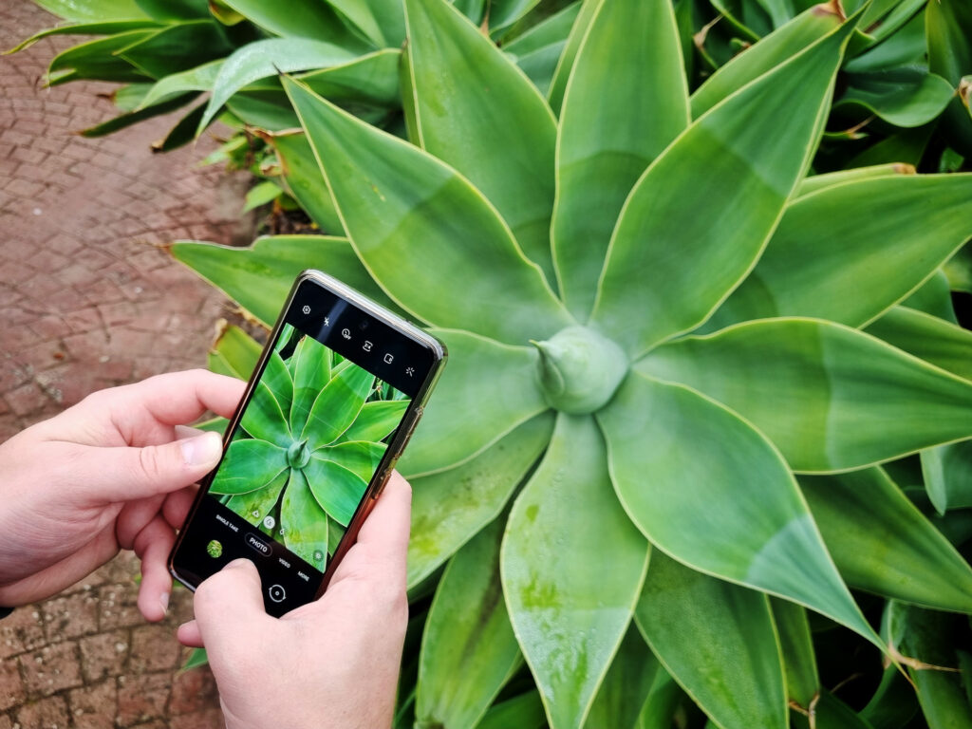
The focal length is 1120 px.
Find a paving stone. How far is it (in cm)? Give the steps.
Pixel: (50, 669)
Endpoints: (24, 681), (77, 658)
Size in pixels = sqrt((77 - 24)**2 + (681 - 658)**2) = 58 px
Real size ~ 10.0 cm
Distance from the camera = focal length * real size / size in pixels = 1120 * 10.0 / 58 = 193.1 cm
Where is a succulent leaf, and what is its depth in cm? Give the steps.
Pixel: (715, 202)
Endpoints: (612, 336), (849, 22)
Size in pixels = sqrt((849 - 612)**2 + (336 - 22)**2) = 393 px
Real size ~ 38.0 cm
Distance from the camera = focal length * real size / size in pixels = 1120 * 38.0 / 393 = 108.3 cm
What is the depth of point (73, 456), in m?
1.145
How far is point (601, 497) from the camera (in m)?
1.166
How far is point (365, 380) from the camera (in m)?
1.118
